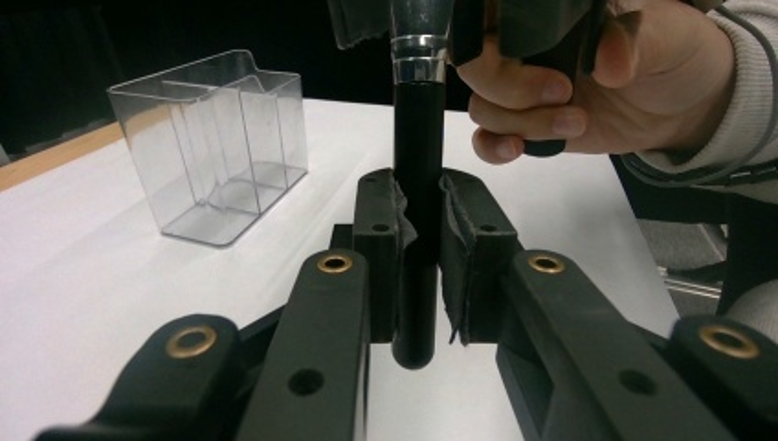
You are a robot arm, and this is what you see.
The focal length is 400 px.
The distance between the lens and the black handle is 96 mm.
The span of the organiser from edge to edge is 129 mm.
